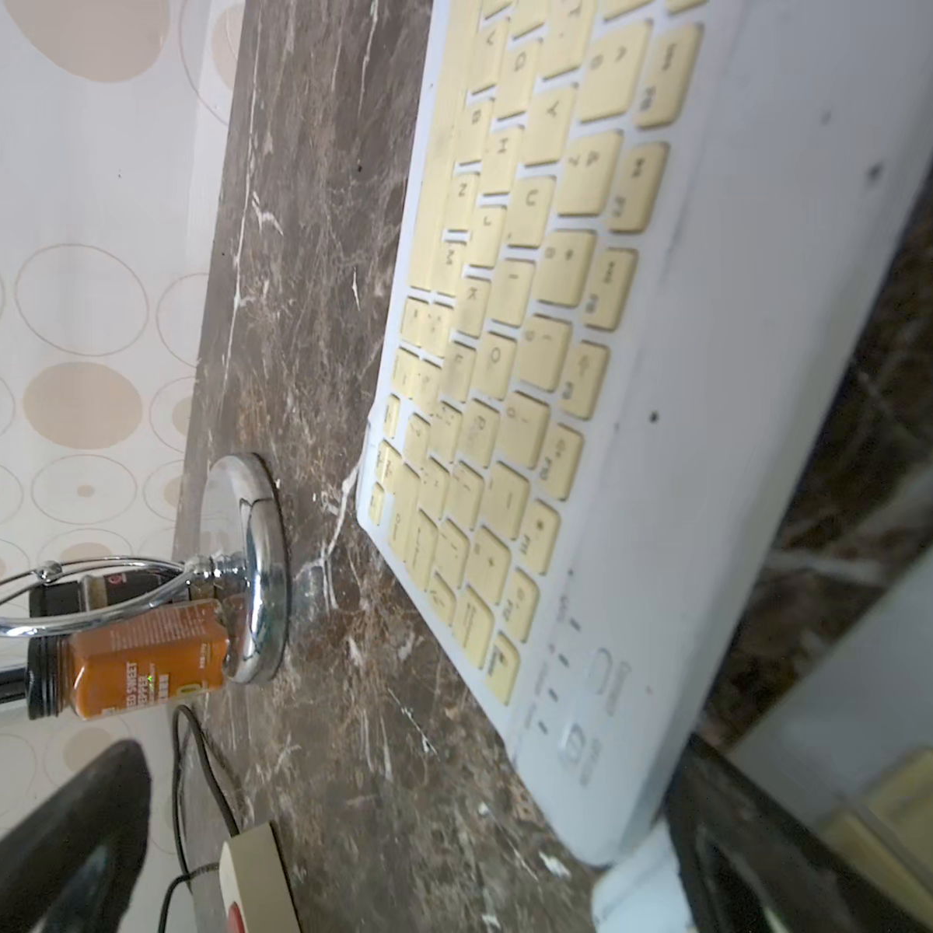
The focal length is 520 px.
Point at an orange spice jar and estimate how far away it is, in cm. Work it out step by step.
Pixel: (115, 669)
Edges: (115, 624), (135, 708)
Size in pixels = √((135 − 115)² + (708 − 624)²) = 86 px
Physical size ≈ 4.8 cm
Depth = focal length × physical size / size in pixels = 520 × 4.8 / 86 = 29.0 cm
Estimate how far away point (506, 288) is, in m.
0.126
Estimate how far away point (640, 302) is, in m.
0.093
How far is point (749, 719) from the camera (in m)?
0.099
